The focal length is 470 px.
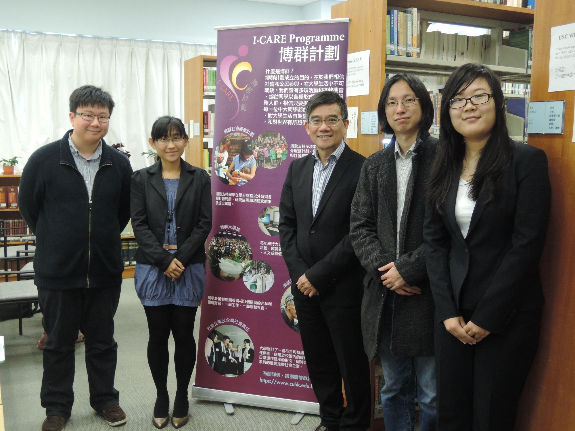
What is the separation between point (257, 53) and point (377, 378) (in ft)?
6.31

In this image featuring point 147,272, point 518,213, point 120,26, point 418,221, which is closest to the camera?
point 518,213

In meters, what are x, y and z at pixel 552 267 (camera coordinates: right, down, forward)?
(0.90, 0.18, 1.58)

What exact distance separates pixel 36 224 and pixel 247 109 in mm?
1316

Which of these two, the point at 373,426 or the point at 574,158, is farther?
the point at 373,426

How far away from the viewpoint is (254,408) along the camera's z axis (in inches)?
111

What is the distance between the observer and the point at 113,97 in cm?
633

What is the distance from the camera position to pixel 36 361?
351 cm

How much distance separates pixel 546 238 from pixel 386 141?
1197mm

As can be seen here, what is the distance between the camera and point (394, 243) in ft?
5.96

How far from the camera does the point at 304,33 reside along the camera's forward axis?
8.43 ft

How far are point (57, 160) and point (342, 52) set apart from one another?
1.62m

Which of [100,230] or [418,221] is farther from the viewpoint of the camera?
[100,230]

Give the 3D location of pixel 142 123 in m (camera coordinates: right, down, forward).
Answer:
(-2.04, -1.28, 6.55)

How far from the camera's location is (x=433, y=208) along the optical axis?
163 cm

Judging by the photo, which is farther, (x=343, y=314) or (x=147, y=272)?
(x=147, y=272)

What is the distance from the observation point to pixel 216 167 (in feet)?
9.09

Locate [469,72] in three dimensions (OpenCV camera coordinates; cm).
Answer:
(59, -46, 151)

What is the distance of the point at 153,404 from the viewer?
287cm

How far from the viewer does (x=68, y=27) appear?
6.04 meters

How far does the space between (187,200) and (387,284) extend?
1197 millimetres

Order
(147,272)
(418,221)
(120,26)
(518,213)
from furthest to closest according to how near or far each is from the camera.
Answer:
(120,26)
(147,272)
(418,221)
(518,213)

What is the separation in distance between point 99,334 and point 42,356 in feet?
4.53
